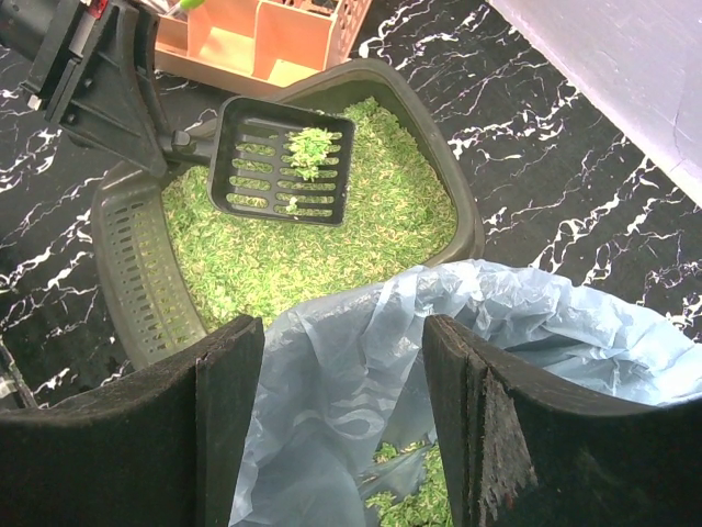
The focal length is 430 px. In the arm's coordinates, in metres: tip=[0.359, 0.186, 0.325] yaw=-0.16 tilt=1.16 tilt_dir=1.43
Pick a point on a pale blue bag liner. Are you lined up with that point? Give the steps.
Pale blue bag liner: at (342, 357)
Where the gripper would land, going straight down: (334, 331)
Error right in the picture ≈ 0.003 m
Error up in the picture ≈ -0.010 m
Picture right, in the arm's axes = (cos(yaw), sin(yaw)) = (cos(-0.16), sin(-0.16)) = (0.987, -0.159)
Picture up, in the arm's axes = (-sin(yaw), cos(yaw)) = (0.159, 0.987)
Move = error right · picture right + error up · picture up = 0.003 · (0.987, -0.159) + (-0.010) · (0.159, 0.987) = (0.001, -0.010) m
Goal = tip + move = (0.359, 0.186) + (0.001, -0.010) = (0.360, 0.176) m
Distance to move = √(0.001² + (-0.010)²) = 0.010 m
Lined up (within 0.02 m)? 0.010 < 0.02, so yes
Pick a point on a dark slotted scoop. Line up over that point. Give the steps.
Dark slotted scoop: at (255, 181)
Where the gripper would land, going straight down: (334, 331)
Error right in the picture ≈ -0.079 m
Error up in the picture ≈ 0.148 m
Picture right, in the arm's axes = (cos(yaw), sin(yaw)) = (cos(-0.16), sin(-0.16)) = (0.987, -0.159)
Picture up, in the arm's axes = (-sin(yaw), cos(yaw)) = (0.159, 0.987)
Move = error right · picture right + error up · picture up = -0.079 · (0.987, -0.159) + 0.148 · (0.159, 0.987) = (-0.054, 0.159) m
Goal = tip + move = (0.359, 0.186) + (-0.054, 0.159) = (0.305, 0.345) m
Distance to move = √((-0.054)² + 0.159²) = 0.168 m
Lined up before moving (within 0.02 m)? 0.168 ≥ 0.02, so no
